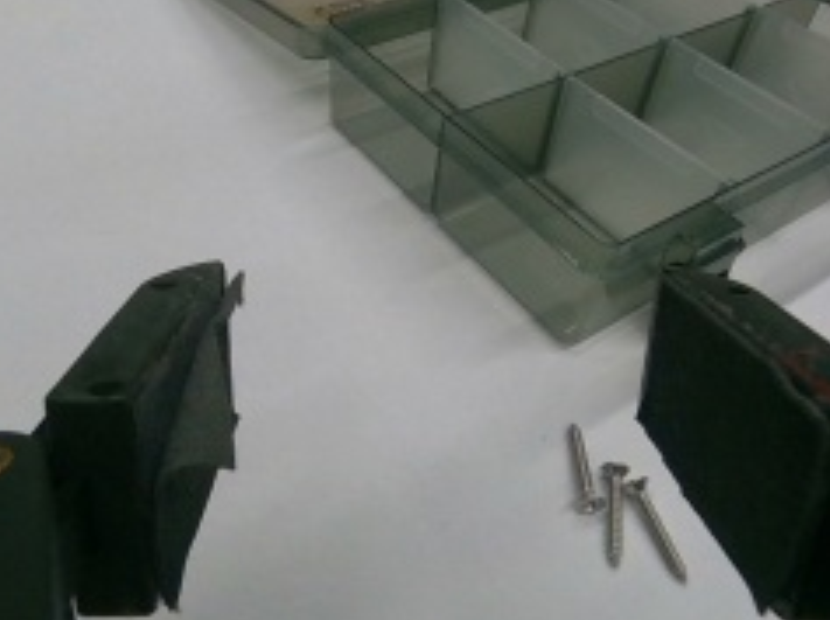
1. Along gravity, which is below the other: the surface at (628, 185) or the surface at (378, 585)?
The surface at (378, 585) is lower.
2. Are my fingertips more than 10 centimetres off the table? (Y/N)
N
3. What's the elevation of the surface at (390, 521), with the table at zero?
It's 0 centimetres up.
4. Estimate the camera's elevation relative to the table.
It's 16 centimetres up.
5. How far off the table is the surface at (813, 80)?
It's 3 centimetres up.
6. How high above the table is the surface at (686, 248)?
Its height is 3 centimetres.
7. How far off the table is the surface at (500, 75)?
It's 3 centimetres up.
